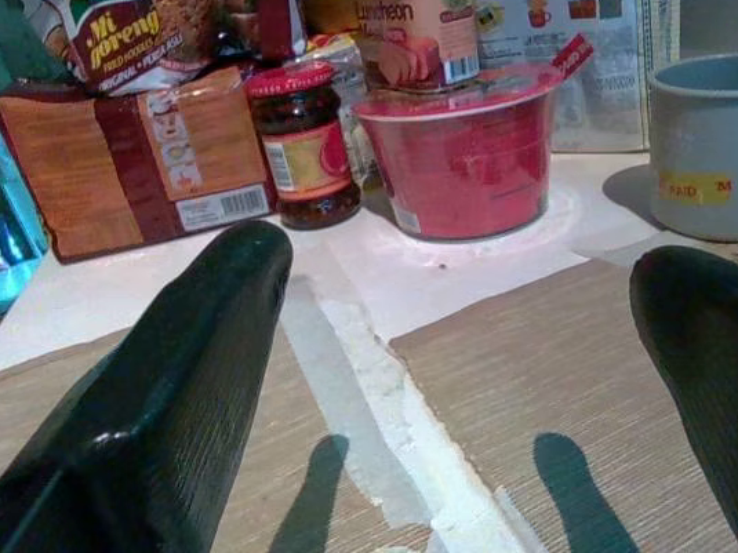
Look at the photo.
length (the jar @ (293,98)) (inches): 4.3
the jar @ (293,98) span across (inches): 2.0
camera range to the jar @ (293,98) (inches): 14.2
